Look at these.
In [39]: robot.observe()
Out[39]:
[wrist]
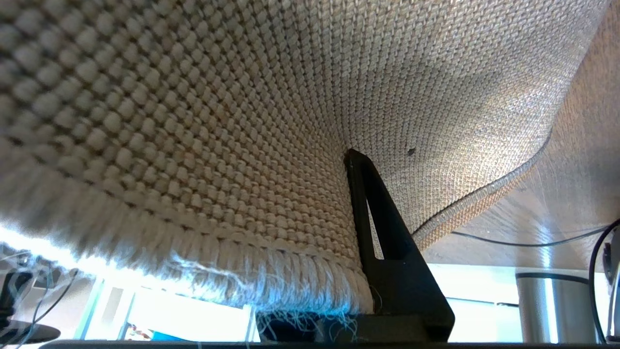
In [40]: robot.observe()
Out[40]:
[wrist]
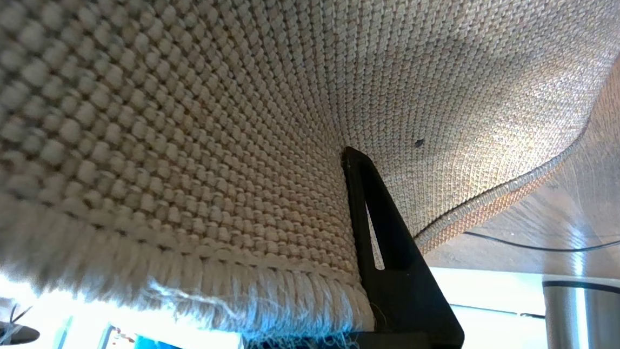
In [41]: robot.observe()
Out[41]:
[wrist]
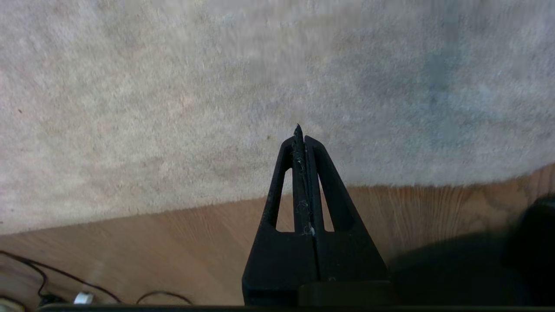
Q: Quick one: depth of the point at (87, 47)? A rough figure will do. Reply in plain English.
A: I'd say 0.29 metres.
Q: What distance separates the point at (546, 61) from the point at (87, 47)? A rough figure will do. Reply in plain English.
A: It comes to 0.44 metres.
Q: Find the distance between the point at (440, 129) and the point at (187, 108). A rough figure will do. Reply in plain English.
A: Estimated: 0.29 metres.
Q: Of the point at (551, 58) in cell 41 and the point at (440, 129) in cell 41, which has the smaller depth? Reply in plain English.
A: The point at (551, 58) in cell 41, it seems.
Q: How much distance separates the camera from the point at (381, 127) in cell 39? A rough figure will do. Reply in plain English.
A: I'd estimate 0.11 metres.
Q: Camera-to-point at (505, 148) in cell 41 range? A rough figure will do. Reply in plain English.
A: Approximately 0.31 metres.
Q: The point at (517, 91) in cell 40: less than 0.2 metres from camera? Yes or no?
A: yes
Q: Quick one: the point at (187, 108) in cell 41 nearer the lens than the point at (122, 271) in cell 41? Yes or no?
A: yes
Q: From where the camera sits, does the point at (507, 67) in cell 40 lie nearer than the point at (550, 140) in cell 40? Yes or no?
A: yes
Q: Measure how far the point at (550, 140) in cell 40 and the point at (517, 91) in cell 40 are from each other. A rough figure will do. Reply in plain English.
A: ~0.04 metres
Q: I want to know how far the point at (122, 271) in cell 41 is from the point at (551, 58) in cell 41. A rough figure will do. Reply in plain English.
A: About 0.87 metres, straight-line.
